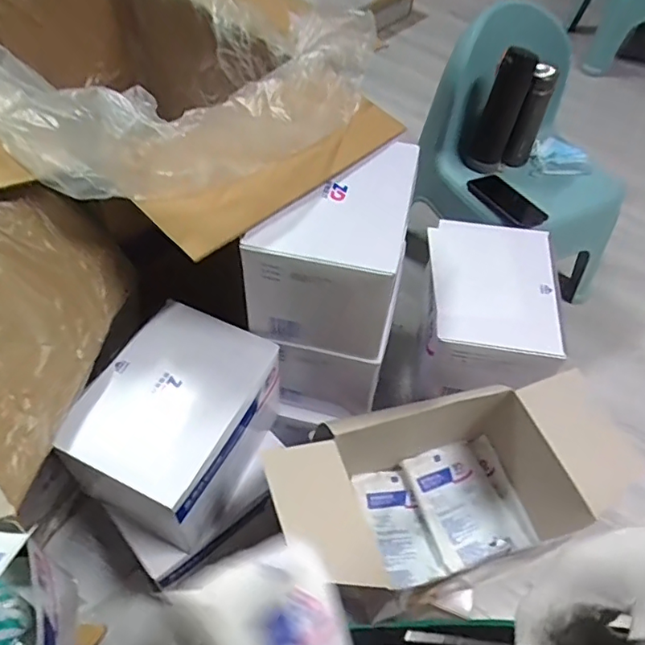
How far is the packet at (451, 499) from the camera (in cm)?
83.0
